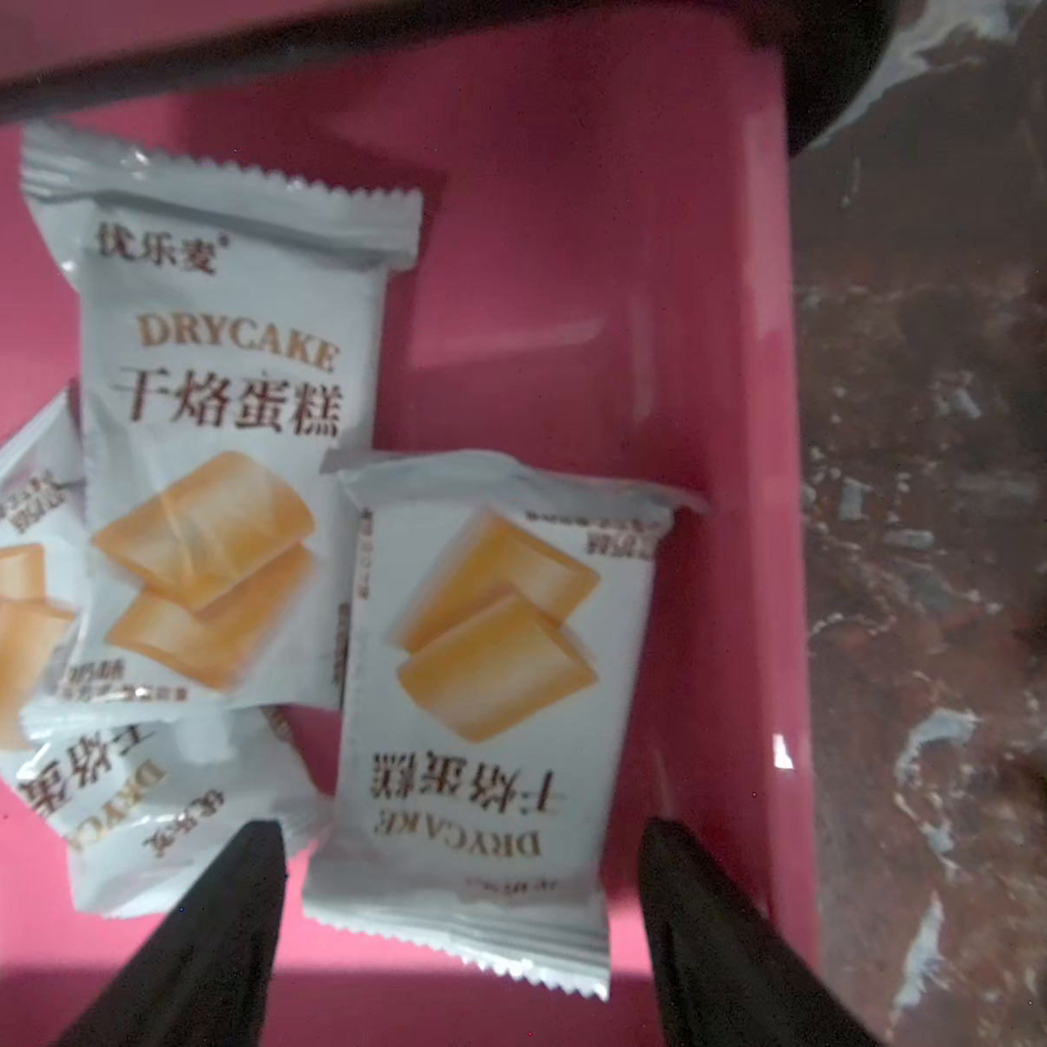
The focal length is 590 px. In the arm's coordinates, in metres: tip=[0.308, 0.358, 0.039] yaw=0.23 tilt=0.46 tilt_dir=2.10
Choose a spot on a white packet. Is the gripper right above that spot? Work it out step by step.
White packet: at (487, 690)
Where the gripper would land: (462, 851)
Gap right in the picture ≈ 0.004 m
Gap up in the picture ≈ 0.028 m
Picture right, in the arm's axes = (cos(yaw), sin(yaw)) = (cos(0.23), sin(0.23)) = (0.974, 0.228)
Picture up, in the arm's axes = (-sin(yaw), cos(yaw)) = (-0.228, 0.974)
Move = gap right * picture right + gap up * picture up = 0.004 * (0.974, 0.228) + 0.028 * (-0.228, 0.974) = (-0.002, 0.028) m
Goal = tip + move = (0.308, 0.358) + (-0.002, 0.028) = (0.306, 0.386) m
Length of the move = sqrt((-0.002)^2 + 0.028^2) = 0.028 m
Lined up (within 0.02 m)? 0.028 >= 0.02, so no
